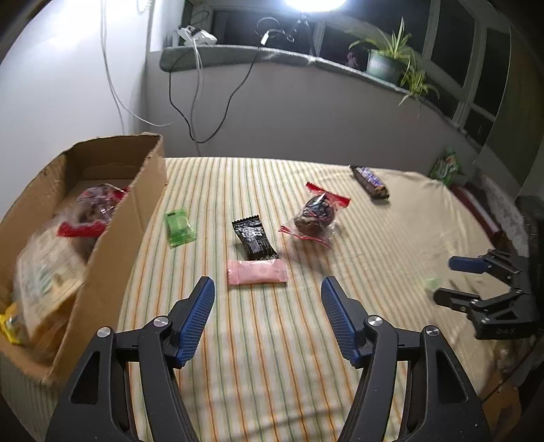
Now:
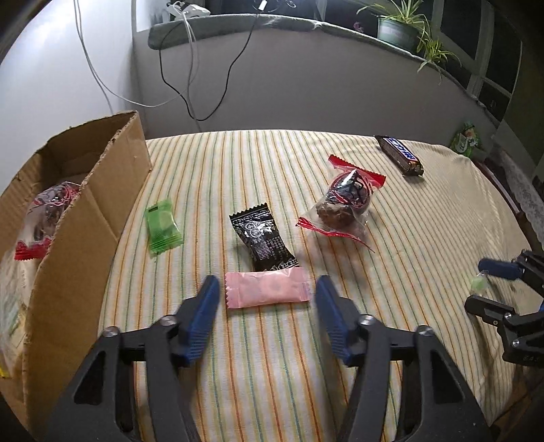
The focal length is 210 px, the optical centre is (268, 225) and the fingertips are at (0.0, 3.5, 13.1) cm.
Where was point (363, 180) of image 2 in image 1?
[330, 201]
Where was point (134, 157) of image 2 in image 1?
[158, 172]
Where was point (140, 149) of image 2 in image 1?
[162, 166]
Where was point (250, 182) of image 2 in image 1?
[246, 199]
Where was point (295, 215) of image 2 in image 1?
[278, 224]
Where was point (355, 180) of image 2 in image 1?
[324, 200]
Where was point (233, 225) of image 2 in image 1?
[234, 229]
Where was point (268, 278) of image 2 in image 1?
[258, 265]
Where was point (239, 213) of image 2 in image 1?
[238, 220]
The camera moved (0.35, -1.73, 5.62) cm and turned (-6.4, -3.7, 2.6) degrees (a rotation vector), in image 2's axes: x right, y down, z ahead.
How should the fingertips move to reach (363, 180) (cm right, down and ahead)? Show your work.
Same point in image 1: (330, 201)
Lens distortion: too large to triangulate
Estimated depth: about 14.4 cm
Right of the camera: about 7.2 cm
Down from the camera: about -3.4 cm
From the fingertips = (right, down, depth) - fingertips = (7.2, -3.4, 14.4) - (0.0, 3.5, 13.1) = (7.2, -6.9, 1.3) cm
Between the fingers? no
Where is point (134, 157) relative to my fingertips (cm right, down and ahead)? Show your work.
Same point in image 1: (158, 172)
Lens distortion: too large to triangulate
Estimated depth: about 14.3 cm
Right of the camera: about -11.2 cm
Down from the camera: about -5.7 cm
From the fingertips = (right, down, depth) - fingertips = (-11.2, -5.7, 14.3) - (0.0, 3.5, 13.1) = (-11.2, -9.2, 1.2) cm
Between the fingers? no
